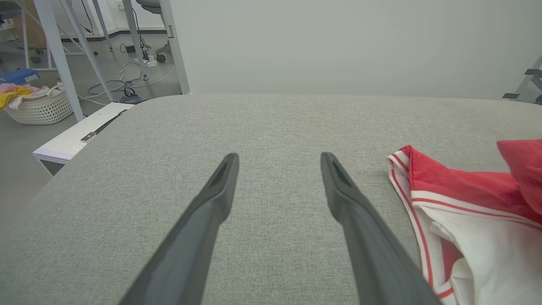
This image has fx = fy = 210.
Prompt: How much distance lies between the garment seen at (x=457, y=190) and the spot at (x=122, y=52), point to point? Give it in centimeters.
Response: Approximately 264.2 centimeters.

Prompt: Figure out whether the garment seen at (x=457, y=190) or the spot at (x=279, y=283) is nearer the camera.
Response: Going with the spot at (x=279, y=283).

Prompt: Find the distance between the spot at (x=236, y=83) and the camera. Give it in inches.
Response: Estimated at 27.9 inches.

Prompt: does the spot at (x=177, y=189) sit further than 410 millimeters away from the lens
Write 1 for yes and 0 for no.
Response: 0

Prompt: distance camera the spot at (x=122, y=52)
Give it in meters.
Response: It's about 2.012 meters away.

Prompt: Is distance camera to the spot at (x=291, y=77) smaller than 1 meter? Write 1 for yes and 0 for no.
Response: 1

